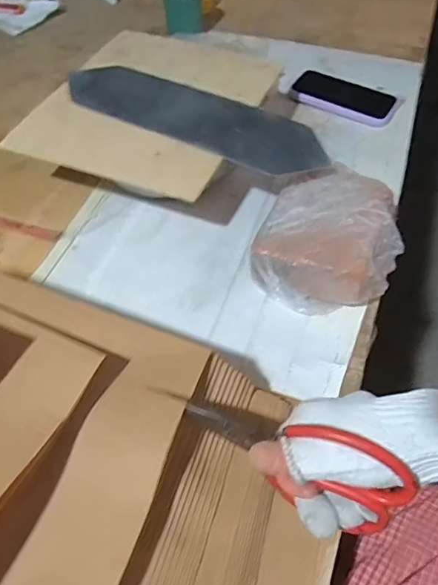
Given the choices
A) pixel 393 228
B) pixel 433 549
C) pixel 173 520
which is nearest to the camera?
pixel 173 520

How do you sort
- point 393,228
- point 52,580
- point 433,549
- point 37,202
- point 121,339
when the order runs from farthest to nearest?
point 37,202
point 393,228
point 433,549
point 121,339
point 52,580

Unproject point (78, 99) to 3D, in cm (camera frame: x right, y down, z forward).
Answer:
(-16.9, -23.0, 60.6)

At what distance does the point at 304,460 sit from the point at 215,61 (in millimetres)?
543

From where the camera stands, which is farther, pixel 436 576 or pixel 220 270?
pixel 220 270

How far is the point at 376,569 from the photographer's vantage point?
423 mm

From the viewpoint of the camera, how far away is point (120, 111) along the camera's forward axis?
590mm

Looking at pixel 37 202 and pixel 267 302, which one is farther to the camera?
pixel 37 202

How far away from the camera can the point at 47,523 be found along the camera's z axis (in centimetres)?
30.5

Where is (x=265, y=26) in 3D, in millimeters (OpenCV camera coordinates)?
(94, -531, 1011)

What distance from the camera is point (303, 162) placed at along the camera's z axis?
0.528m

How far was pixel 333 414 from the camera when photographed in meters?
0.307

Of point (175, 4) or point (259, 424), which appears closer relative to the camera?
point (259, 424)

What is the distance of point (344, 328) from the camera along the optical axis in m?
0.488

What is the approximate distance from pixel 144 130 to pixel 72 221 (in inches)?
5.33

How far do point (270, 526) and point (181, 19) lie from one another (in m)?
0.807

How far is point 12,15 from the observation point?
0.938m

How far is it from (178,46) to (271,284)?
38.1 cm

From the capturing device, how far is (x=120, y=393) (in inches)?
13.38

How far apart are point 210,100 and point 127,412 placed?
40.4 cm

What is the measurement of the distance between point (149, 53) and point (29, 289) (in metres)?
0.424

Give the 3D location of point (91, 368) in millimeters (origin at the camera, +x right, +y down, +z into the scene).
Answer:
(-84, 51, 327)

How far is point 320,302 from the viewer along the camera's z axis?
1.627 ft
